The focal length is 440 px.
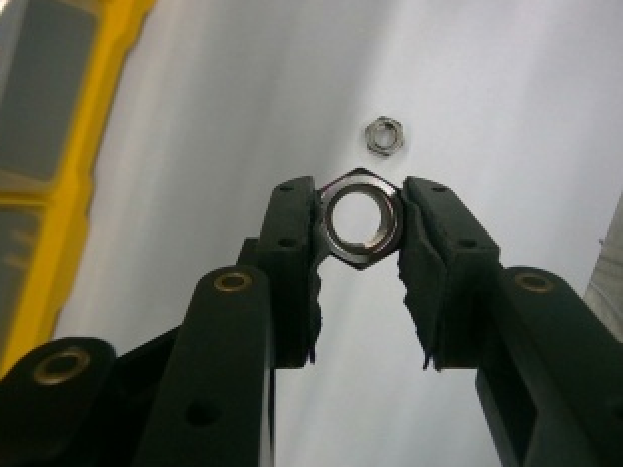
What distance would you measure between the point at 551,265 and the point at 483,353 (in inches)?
7.73

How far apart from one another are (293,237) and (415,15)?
0.726 feet

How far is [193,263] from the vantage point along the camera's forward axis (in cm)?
27.2

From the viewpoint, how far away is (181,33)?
27.0 centimetres

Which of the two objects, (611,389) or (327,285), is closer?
(611,389)

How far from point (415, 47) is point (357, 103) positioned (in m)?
0.047

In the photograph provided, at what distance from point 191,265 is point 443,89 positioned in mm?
186

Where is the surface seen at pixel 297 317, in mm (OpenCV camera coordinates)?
(-3, 17, 87)

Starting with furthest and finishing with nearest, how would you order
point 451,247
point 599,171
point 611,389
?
point 599,171
point 451,247
point 611,389

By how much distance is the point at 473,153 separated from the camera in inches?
9.89

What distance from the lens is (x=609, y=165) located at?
243mm

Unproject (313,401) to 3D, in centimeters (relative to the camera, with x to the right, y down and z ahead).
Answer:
(0.2, 10.3, 26.5)

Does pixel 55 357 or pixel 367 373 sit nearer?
pixel 55 357

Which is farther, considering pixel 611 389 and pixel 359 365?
pixel 359 365

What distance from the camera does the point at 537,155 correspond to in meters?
0.247

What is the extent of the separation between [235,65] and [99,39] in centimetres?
7.6

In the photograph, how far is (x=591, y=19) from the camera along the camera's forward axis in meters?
0.242

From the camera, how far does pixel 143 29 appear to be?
27.2 cm

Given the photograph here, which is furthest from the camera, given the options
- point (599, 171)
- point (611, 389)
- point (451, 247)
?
point (599, 171)

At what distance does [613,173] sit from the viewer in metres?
0.243

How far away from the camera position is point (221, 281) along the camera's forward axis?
0.259ft

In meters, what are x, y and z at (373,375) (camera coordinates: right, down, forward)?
(0.038, 0.086, 0.261)

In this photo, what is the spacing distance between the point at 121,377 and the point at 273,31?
0.802 feet
